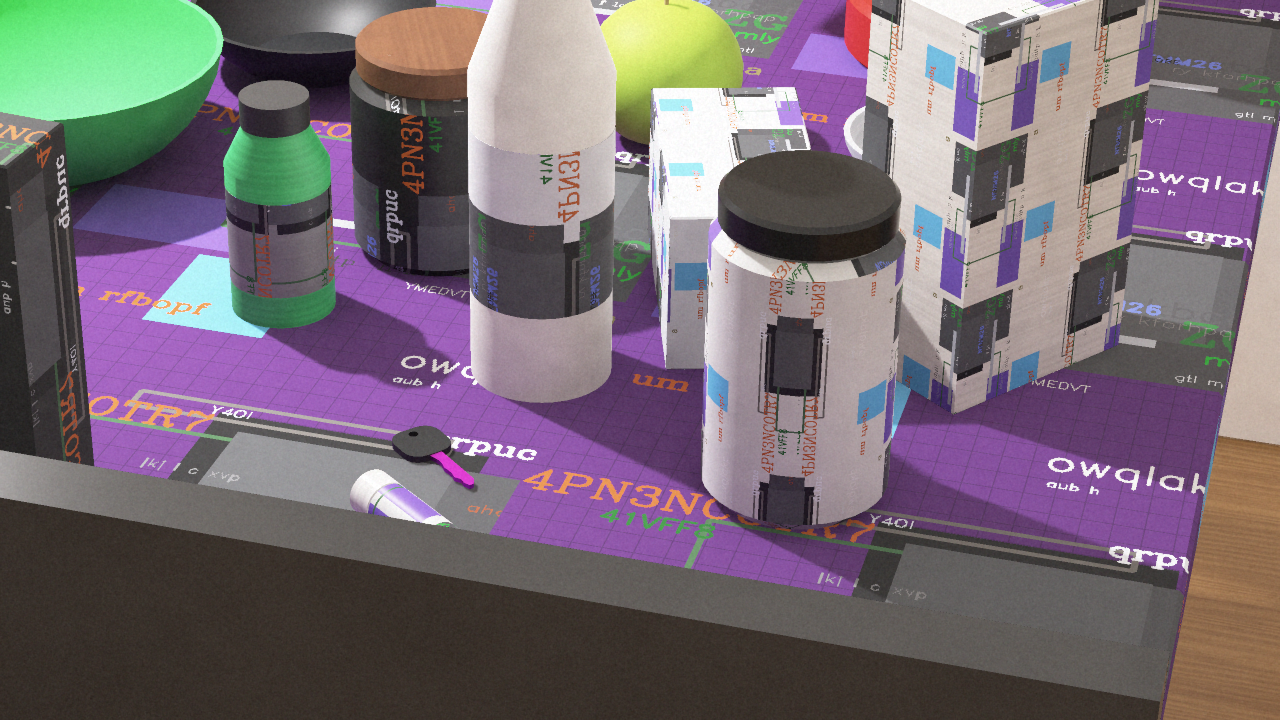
### Checking: how far is the key at (429, 449) from my camera right now in centimetres? Answer in JSON.
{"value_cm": 115.5}

### For this image, is the camera closer to the jar at (801, 338) or not, when compared with the bowl at (298, 34)? Answer in JSON.
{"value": true}

### Estimate the camera's range to the surface at (1171, 127). Use centimetres. Answer in JSON.
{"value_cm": 143.9}

### What depth would a depth sensor at the camera report for the surface at (1129, 54) in centimetres? Answer in JSON.
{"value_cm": 116.6}

### Of the surface at (948, 229) and the surface at (375, 712), which is a longer way from the camera? Answer in JSON.
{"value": "surface at (948, 229)"}

